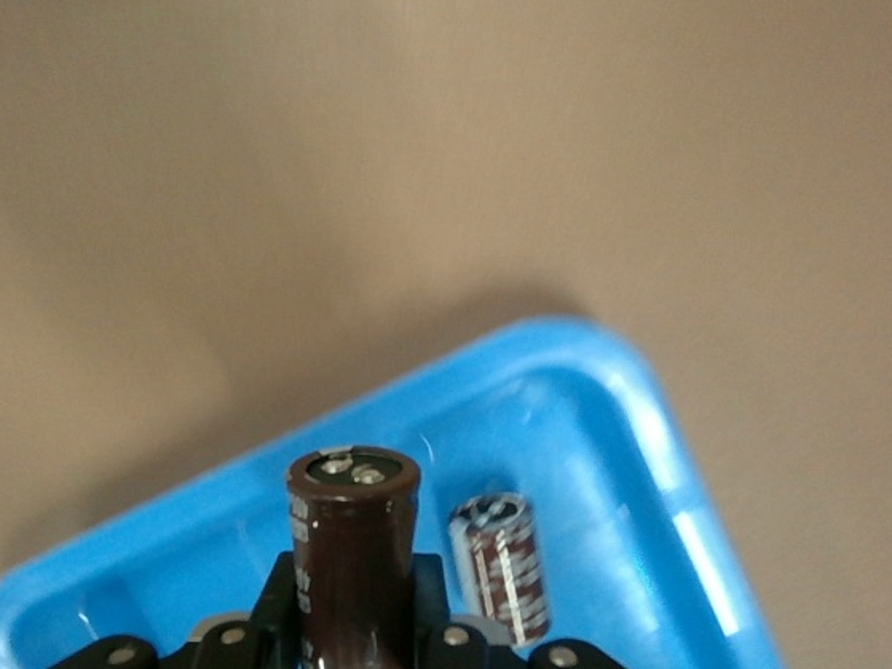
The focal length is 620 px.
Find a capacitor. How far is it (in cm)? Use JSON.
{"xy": [501, 564], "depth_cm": 20.7}
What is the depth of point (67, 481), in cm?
24.5
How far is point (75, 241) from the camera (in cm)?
22.6
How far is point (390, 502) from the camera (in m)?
0.123
